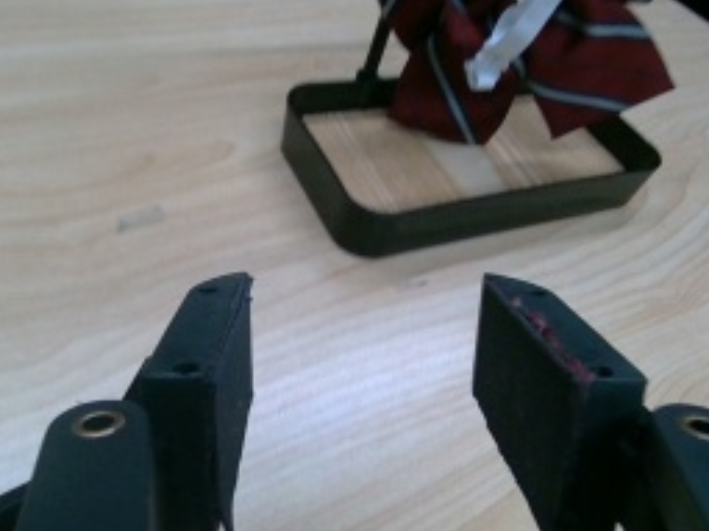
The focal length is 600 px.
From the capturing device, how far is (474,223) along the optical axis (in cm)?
29.8

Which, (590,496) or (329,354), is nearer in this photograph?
(590,496)

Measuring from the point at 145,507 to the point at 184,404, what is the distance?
1.9 cm

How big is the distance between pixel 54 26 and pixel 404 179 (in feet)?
0.732

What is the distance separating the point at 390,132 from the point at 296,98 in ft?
0.188

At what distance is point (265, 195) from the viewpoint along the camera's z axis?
0.293 meters

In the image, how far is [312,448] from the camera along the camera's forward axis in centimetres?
21.5

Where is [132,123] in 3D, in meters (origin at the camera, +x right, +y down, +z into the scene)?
(-0.114, -0.073, 0.302)

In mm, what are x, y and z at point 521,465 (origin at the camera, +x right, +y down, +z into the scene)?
(24, 29, 88)

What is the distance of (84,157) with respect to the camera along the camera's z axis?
278mm

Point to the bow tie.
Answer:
(554,51)

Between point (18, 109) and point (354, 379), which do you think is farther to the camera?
point (18, 109)

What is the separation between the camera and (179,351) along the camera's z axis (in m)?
0.077

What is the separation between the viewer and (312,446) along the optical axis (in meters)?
0.215

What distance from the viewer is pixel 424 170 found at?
322 millimetres

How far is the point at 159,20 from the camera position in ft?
1.216

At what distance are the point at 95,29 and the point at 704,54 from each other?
0.492 meters

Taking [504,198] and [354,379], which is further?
[504,198]
